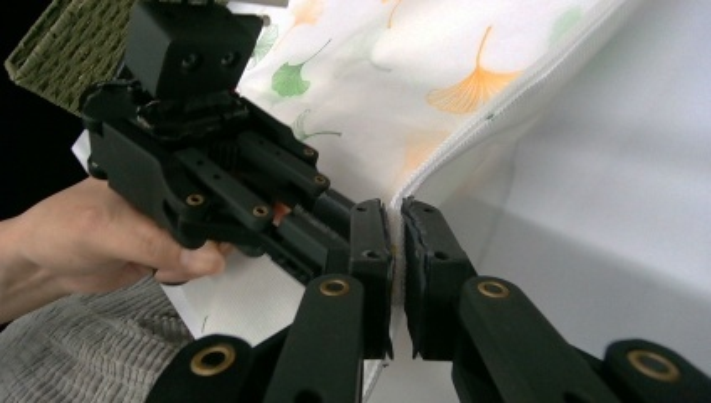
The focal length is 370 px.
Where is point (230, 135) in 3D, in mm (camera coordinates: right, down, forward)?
(-62, -33, 182)

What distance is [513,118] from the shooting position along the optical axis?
0.135 metres

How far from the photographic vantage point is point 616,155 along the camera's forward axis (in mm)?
142

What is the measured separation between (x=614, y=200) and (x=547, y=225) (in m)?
0.025

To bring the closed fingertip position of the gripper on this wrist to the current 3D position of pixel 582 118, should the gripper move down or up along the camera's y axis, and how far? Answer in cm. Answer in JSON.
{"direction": "up", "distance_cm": 4.2}

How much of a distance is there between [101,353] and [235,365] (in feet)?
0.915

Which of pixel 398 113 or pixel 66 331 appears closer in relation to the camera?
pixel 398 113

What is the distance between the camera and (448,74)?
0.698ft

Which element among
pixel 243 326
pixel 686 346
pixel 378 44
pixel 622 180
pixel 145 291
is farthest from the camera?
pixel 145 291

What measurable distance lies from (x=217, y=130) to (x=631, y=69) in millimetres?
182

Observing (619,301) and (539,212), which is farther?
(539,212)

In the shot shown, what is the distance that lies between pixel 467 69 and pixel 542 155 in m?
0.076

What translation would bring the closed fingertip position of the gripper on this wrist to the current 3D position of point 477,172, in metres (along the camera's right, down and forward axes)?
(0.048, -0.020, 0.056)

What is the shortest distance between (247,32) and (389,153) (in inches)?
3.77

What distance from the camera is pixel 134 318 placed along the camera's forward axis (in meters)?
0.279

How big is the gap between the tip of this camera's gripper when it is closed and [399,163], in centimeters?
9.5

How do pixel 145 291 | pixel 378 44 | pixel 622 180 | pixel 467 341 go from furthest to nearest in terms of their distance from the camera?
pixel 145 291 → pixel 378 44 → pixel 622 180 → pixel 467 341

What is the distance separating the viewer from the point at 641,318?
4.60 inches

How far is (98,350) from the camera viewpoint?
0.262 metres

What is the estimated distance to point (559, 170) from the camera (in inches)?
6.02

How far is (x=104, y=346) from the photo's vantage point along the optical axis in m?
0.261

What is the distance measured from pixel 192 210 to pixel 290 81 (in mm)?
198

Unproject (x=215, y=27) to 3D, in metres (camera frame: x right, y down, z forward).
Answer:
(-0.060, -0.074, 0.155)

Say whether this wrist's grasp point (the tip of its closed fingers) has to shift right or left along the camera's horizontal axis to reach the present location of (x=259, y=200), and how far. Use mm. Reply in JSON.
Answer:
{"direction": "left", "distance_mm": 48}

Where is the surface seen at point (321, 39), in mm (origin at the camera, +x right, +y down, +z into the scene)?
(-29, -137, 309)

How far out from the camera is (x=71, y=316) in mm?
305
